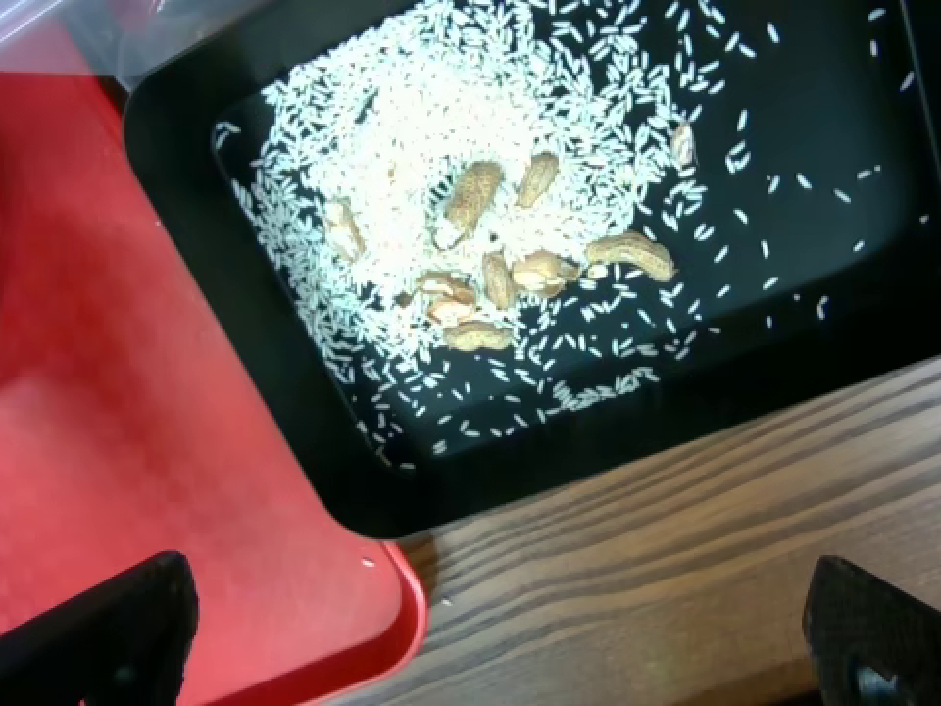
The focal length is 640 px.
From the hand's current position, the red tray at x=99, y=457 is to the left.
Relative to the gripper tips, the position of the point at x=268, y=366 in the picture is higher.
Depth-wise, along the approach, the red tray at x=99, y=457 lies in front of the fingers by 17 centimetres.
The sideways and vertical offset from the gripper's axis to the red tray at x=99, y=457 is 19 centimetres to the left and 10 centimetres down.
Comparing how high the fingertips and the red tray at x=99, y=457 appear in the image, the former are lower.
